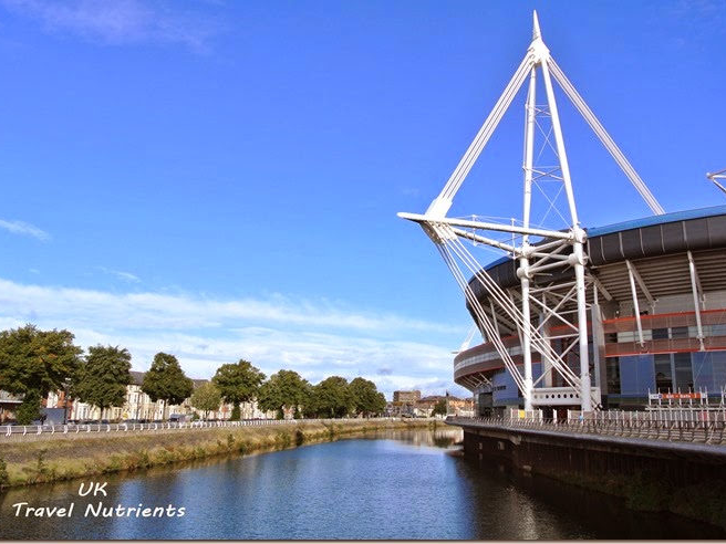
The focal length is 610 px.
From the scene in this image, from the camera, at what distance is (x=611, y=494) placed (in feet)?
126

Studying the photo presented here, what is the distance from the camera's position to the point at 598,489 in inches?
1591

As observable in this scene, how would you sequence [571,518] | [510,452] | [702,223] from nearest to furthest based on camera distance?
[571,518] < [702,223] < [510,452]

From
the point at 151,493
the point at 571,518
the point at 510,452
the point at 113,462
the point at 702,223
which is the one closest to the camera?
the point at 571,518

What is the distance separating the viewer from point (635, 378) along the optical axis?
64.3m

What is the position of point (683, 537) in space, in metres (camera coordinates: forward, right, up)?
(26.53, 13.76, -11.43)

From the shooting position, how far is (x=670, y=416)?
4274 centimetres

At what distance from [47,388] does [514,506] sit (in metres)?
39.9

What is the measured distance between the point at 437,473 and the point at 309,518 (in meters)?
26.0

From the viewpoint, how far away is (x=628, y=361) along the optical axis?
65.2 m

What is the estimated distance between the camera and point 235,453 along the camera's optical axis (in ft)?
231

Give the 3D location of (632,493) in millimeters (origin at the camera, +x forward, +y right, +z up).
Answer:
(34652, 15127, -12456)

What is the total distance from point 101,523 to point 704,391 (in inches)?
2100

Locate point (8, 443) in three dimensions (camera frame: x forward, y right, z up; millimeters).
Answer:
(39649, -23014, -11165)

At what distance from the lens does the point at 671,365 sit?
61935 millimetres

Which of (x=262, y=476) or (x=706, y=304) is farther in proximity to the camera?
(x=706, y=304)

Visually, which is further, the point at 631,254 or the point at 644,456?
the point at 631,254

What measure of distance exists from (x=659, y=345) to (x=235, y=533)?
164 feet

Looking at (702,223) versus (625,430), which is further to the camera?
(702,223)

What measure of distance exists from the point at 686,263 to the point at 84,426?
58.5 metres

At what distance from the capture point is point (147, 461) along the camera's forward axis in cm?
5220

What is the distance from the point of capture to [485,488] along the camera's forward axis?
152 feet

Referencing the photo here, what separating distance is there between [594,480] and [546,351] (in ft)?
86.2
